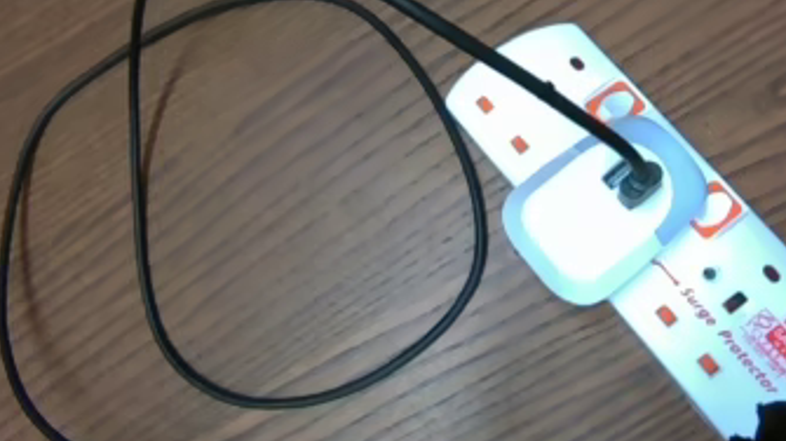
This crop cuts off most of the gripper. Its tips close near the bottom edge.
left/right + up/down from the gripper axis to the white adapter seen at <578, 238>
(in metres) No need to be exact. 0.07 m to the right, 0.06 m down.
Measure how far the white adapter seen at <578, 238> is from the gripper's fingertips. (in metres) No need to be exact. 0.18 m.
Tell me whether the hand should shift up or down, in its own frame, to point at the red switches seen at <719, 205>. Down.
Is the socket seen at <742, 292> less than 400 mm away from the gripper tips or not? Yes.
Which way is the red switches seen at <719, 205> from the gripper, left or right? Right.
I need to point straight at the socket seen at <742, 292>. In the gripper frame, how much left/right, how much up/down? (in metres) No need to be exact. 0.13 m to the right, 0.09 m down.
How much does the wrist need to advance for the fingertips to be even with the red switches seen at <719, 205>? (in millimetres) 183 mm.
